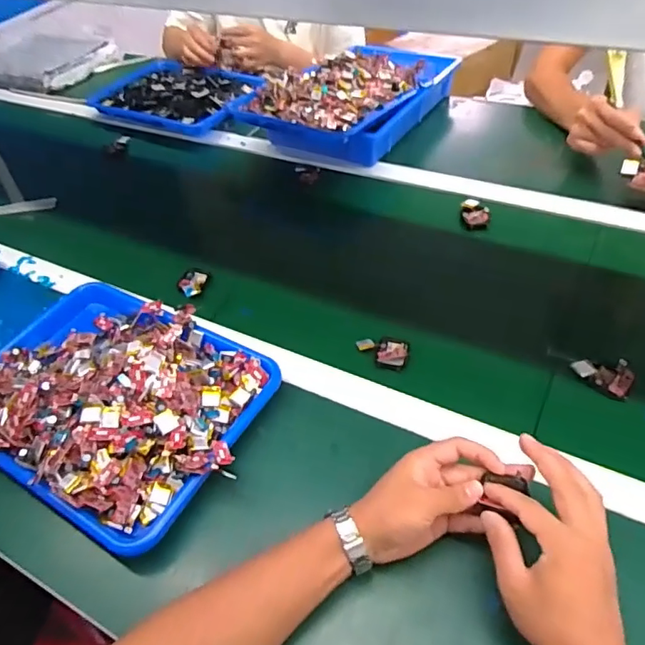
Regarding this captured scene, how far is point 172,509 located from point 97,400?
141mm

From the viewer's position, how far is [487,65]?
2451 mm

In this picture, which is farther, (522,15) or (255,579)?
(255,579)

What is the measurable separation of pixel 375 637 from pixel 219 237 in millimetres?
894

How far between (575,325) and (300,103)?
68.1cm

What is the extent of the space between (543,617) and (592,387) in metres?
0.29

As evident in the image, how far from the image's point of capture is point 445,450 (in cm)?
44.2

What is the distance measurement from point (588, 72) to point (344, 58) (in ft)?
3.08

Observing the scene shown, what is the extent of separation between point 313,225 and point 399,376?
64.5 centimetres

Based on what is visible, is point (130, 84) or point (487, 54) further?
point (487, 54)

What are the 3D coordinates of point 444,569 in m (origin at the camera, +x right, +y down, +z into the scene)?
(0.106, 0.214, 0.450)

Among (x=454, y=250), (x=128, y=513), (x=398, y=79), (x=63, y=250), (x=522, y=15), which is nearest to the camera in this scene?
(x=522, y=15)

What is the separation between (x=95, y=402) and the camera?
52.2cm

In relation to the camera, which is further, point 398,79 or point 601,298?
point 601,298

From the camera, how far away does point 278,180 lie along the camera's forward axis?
1.11m

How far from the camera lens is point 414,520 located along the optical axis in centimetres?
41.3

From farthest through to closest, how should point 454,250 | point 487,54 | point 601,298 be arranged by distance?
point 487,54, point 454,250, point 601,298

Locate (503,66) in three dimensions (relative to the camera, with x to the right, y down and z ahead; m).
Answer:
(0.805, -1.140, 2.430)

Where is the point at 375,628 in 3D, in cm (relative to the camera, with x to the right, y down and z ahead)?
(4.3, 25.0, 41.9)

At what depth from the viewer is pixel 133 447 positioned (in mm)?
493

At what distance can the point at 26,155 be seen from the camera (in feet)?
4.53

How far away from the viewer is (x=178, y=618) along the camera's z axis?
0.38 m

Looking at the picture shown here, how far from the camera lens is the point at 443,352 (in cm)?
61.5
